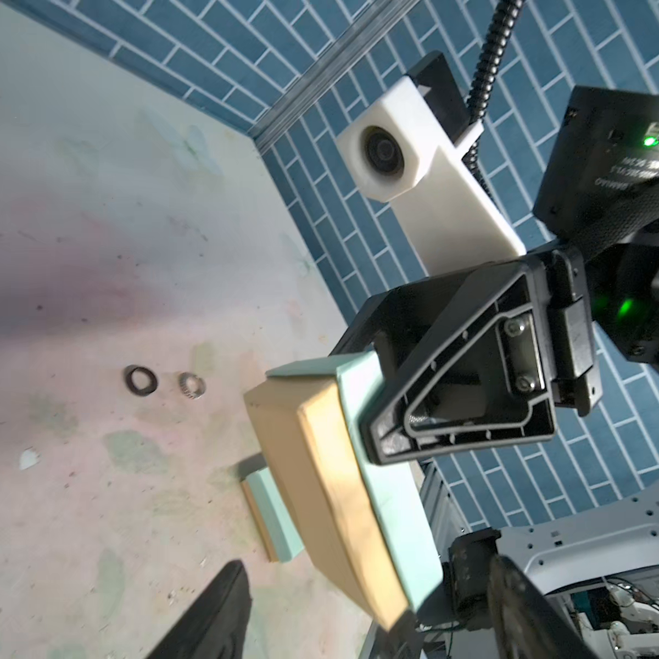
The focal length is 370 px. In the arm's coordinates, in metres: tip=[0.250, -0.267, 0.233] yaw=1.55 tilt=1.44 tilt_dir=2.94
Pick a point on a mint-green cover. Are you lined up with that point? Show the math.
Mint-green cover: at (356, 369)
Where the gripper would land if it went straight down: below the image
Gap right in the image ≈ -0.025 m
Gap up in the image ≈ 0.038 m
Image right, in the arm's axes = (cos(yaw), sin(yaw)) = (cos(1.55), sin(1.55)) = (0.021, 1.000)
Image up, in the arm's axes = (-sin(yaw), cos(yaw)) = (-1.000, 0.021)
Move = gap right × image right + gap up × image up = -0.025 × (0.021, 1.000) + 0.038 × (-1.000, 0.021) = (-0.039, -0.024) m
Goal = tip + move = (0.250, -0.267) + (-0.039, -0.024) = (0.211, -0.291) m
Distance to move = √((-0.039)² + (-0.024)²) = 0.046 m
Lined up (within 0.02 m)? 0.046 ≥ 0.02, so no
